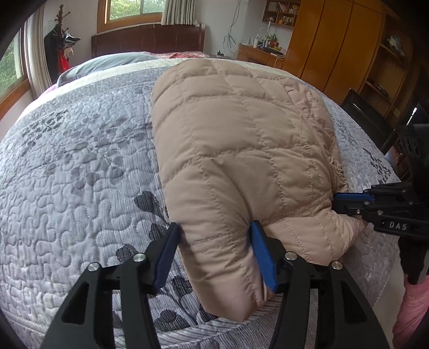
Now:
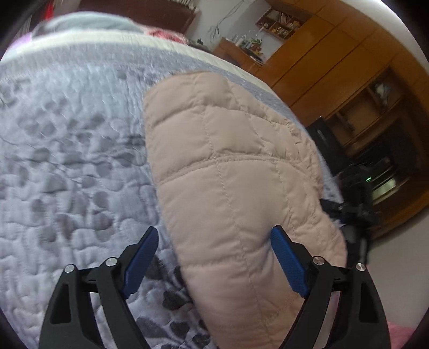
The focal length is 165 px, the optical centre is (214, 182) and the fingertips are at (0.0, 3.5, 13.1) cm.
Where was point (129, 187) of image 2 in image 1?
[140, 151]
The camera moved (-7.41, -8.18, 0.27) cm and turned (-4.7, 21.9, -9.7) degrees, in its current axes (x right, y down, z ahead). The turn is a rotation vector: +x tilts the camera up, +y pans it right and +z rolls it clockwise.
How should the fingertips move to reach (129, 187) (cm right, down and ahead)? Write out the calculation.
In image 1: (140, 151)
Lens distortion: too large to triangulate
Depth by eye ~ 14.4 cm
Right of the camera ~ -8.1 cm
Down from the camera ~ 0.4 cm
Offset = (right, down, depth) - fingertips = (-8.1, 0.4, 14.4) - (0.0, 3.5, 13.1) = (-8.1, -3.1, 1.3) cm
Between the fingers? no
